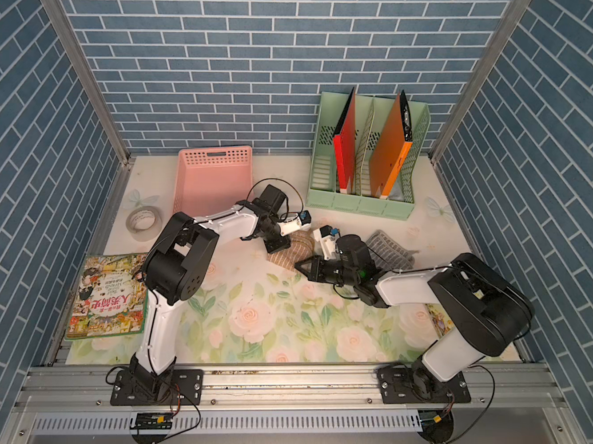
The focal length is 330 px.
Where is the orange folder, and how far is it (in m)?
(389, 154), 0.865 m
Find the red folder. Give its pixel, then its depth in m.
(344, 136), 0.888 m
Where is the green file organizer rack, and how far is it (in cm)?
(371, 113), 105.1 cm
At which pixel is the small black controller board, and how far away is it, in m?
(142, 419), 0.726 m
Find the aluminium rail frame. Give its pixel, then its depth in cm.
(239, 403), 73.8 cm
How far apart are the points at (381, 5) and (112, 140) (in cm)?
97.8
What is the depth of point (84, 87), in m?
1.010
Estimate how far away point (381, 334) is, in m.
0.832
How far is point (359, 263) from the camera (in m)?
0.723
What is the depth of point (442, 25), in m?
0.902
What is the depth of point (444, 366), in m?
0.609
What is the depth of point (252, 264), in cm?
95.3
